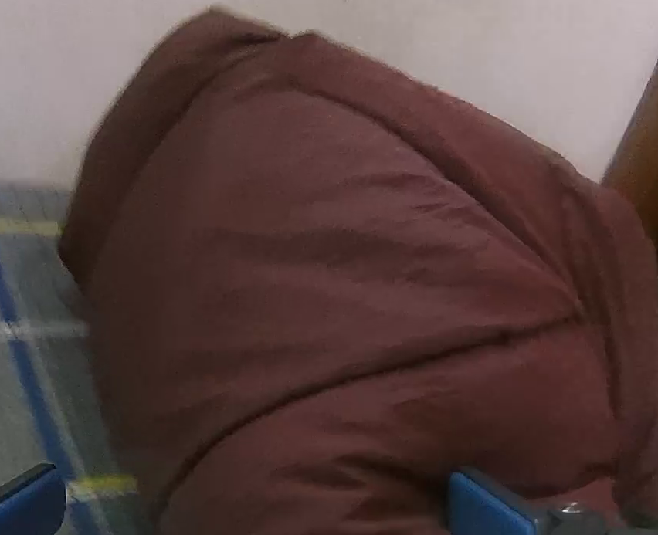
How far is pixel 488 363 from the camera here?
0.550 ft

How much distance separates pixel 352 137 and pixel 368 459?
11.4 cm

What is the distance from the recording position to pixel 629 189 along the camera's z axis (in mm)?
979

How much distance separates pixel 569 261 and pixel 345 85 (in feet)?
0.39

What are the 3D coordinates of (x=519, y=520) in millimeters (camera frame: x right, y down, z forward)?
(38, 47, 99)

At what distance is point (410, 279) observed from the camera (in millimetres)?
177

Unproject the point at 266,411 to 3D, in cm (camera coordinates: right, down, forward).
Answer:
(-1.7, 3.9, 15.3)

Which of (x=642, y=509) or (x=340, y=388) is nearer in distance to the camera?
(x=340, y=388)

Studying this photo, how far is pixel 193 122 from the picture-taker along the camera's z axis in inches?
9.03

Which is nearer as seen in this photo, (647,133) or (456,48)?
(456,48)

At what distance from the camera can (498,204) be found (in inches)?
8.36

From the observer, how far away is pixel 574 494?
0.17m

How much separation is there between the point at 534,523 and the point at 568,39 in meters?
0.76

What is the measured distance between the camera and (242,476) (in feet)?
0.47

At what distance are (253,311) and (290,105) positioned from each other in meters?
0.09

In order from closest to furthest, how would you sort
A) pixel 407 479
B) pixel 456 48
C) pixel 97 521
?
1. pixel 407 479
2. pixel 97 521
3. pixel 456 48

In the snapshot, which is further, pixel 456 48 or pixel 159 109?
pixel 456 48

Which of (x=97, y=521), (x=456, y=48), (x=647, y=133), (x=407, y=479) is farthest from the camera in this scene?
(x=647, y=133)

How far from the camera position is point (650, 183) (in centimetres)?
100.7

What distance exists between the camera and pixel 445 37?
1.938ft

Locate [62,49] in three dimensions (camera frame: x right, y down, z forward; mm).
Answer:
(-203, -178, 397)

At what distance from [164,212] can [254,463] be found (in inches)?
4.22

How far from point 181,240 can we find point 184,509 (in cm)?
9.2
